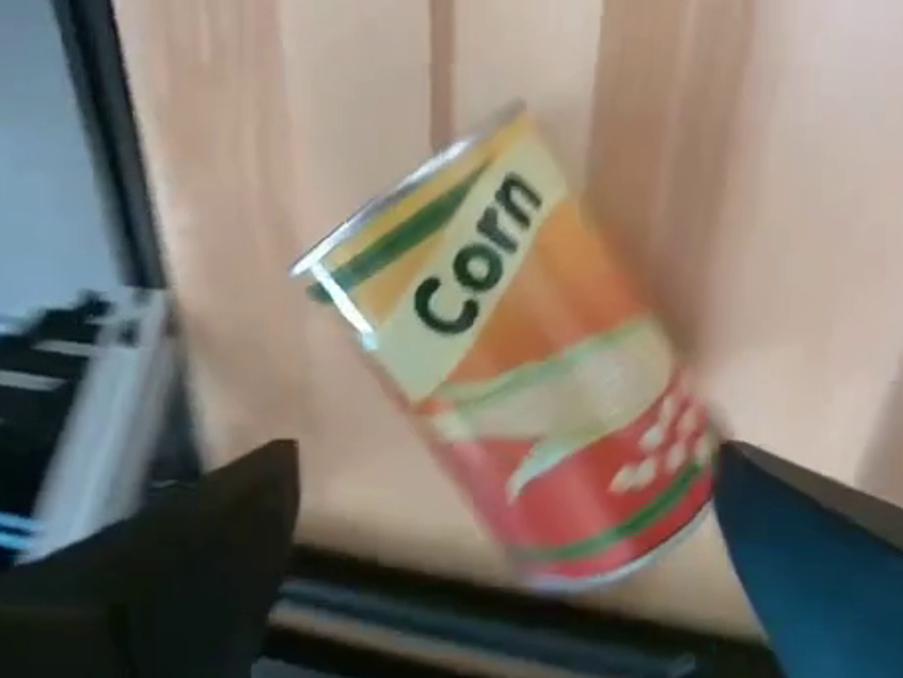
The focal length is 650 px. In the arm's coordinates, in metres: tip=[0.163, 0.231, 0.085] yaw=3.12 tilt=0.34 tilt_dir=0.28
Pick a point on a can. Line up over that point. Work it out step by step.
Can: at (474, 280)
Where the gripper would land: (543, 398)
Offset right in the picture ≈ -0.016 m
Offset up in the picture ≈ 0.024 m
Picture right, in the arm's axes = (cos(yaw), sin(yaw)) = (cos(3.12), sin(3.12)) = (-1.000, 0.022)
Picture up, in the arm's axes = (-sin(yaw), cos(yaw)) = (-0.022, -1.000)
Move = offset right * picture right + offset up * picture up = -0.016 * (-1.000, 0.022) + 0.024 * (-0.022, -1.000) = (0.015, -0.024) m
Goal = tip + move = (0.163, 0.231) + (0.015, -0.024) = (0.178, 0.207) m
Distance to move = sqrt(0.015^2 + (-0.024)^2) = 0.028 m
Lined up before the move (within 0.02 m)? 0.028 >= 0.02, so no
